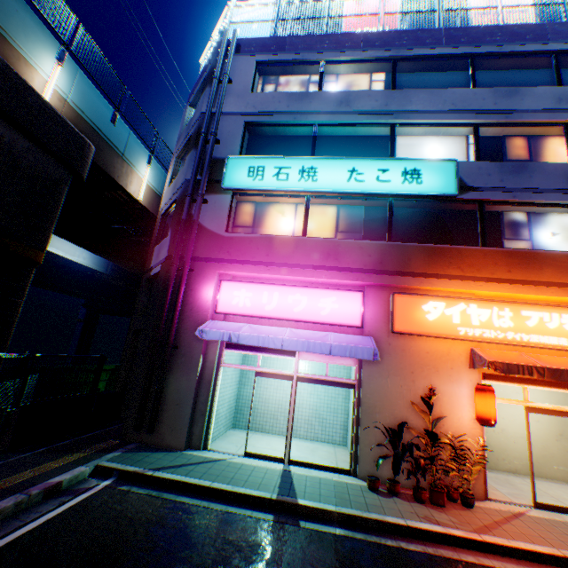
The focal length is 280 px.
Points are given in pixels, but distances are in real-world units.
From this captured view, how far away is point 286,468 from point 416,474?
11.3 feet

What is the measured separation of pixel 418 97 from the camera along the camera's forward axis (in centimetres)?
1018

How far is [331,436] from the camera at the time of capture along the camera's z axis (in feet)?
35.1

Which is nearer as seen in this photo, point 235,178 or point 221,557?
point 221,557

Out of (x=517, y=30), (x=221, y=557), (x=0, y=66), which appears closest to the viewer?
(x=221, y=557)

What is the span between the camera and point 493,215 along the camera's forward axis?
9391 millimetres

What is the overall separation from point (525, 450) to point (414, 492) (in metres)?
6.19

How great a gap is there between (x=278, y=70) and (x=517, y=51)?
8795mm

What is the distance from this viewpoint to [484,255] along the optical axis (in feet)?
27.7

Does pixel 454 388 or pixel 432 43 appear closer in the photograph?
pixel 454 388

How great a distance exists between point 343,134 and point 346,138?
0.58 feet

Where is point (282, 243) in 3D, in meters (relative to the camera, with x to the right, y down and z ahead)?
(-0.04, -1.33, 9.34)

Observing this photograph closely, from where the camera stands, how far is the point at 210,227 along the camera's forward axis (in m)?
9.83

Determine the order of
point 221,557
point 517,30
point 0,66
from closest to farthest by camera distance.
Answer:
point 221,557
point 0,66
point 517,30

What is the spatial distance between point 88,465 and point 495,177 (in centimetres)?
1374

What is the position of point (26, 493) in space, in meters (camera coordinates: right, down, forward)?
(-4.65, 3.77, 5.12)

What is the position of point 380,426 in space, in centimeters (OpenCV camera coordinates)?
(266, 394, 786)

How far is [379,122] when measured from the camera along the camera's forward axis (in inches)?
400

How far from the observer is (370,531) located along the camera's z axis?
219 inches

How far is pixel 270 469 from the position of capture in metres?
7.52

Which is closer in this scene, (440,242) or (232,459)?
(232,459)

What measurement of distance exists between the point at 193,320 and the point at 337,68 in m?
11.4

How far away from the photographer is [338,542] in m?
5.12
